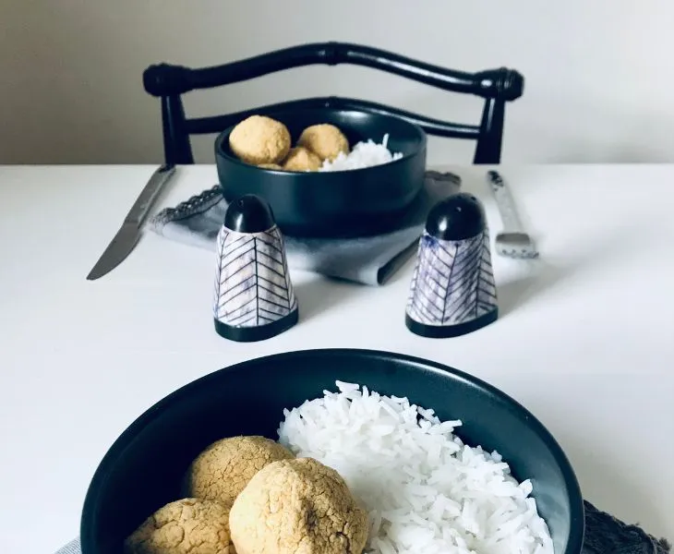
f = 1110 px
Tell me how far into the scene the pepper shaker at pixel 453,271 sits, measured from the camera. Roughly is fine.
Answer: About 28 inches.
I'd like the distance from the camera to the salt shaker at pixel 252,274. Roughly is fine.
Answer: About 28 inches.
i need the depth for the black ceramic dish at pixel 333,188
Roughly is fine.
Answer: About 32 inches.
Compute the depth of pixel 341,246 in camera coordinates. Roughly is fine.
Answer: About 32 inches.
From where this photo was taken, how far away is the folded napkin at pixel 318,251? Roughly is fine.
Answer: About 32 inches.
